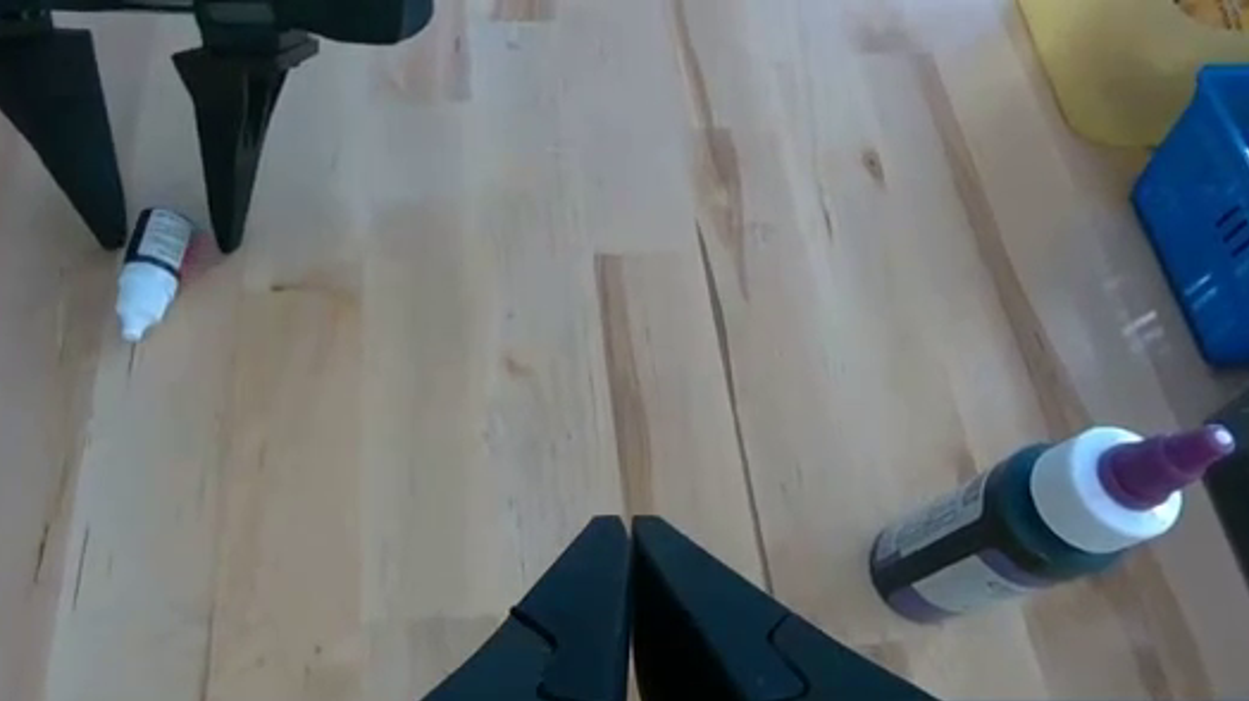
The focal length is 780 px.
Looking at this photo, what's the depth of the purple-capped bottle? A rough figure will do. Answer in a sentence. It's about 19 centimeters away.
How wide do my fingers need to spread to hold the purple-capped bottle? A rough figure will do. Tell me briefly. About 3 centimeters, judging by the image.
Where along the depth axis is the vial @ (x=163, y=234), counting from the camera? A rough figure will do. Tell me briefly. Close to 27 centimeters.
